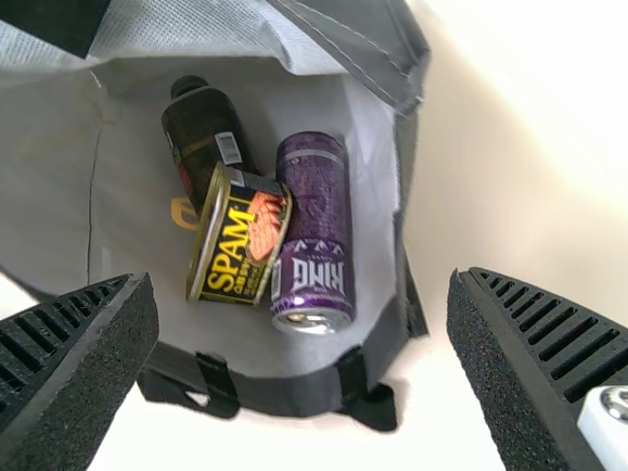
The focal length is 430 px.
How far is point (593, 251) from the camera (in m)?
0.312
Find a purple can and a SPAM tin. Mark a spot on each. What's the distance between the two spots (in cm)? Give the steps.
Purple can: at (314, 295), depth ≈ 28.3 cm
SPAM tin: at (246, 214), depth ≈ 28.5 cm
Difference across the image ≈ 7.0 cm
Depth difference = 28.5 − 28.3 = 0.2 cm
Total distance = √(difference across the image² + depth difference²) = √(7.0² + 0.2²) = 7.0 cm
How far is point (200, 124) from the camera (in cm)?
35.7
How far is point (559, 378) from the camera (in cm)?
7.5
